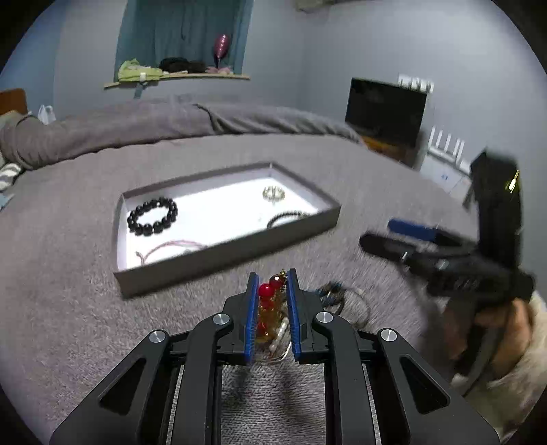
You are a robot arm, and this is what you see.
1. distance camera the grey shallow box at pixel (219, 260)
211 mm
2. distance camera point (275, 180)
415 mm
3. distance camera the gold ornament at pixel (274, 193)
364 mm
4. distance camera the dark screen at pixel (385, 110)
1280 mm
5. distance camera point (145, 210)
293 mm
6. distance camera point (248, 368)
130 mm
